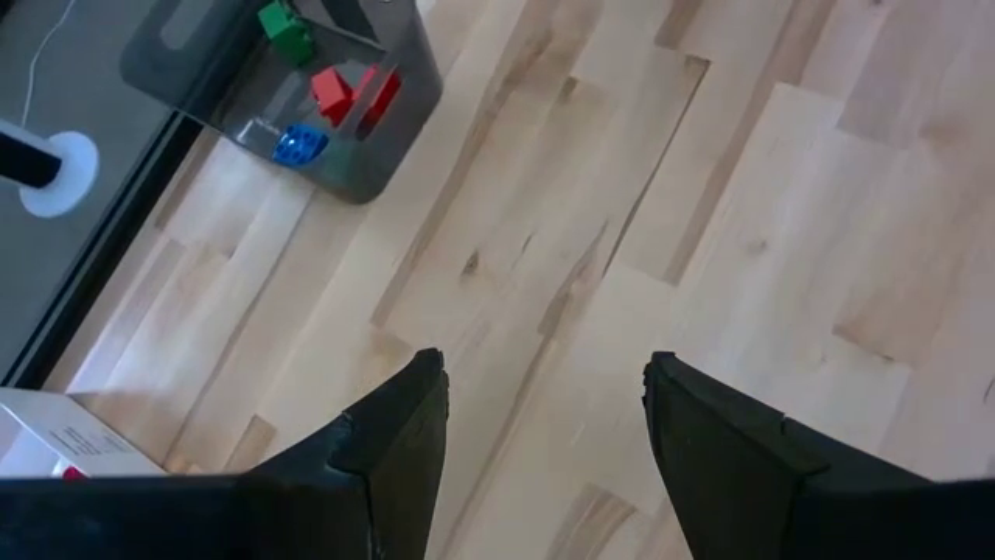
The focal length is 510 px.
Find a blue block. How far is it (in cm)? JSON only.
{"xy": [302, 142], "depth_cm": 37.3}
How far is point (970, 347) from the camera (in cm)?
27.2
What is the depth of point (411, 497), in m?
0.08
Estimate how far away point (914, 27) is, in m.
0.32
